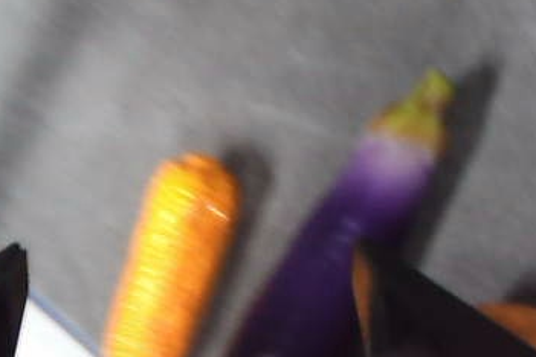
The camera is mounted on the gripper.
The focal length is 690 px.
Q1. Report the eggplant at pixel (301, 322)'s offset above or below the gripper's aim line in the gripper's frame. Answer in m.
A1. down: 0.106 m

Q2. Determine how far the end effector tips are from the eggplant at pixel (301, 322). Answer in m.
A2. 0.161 m

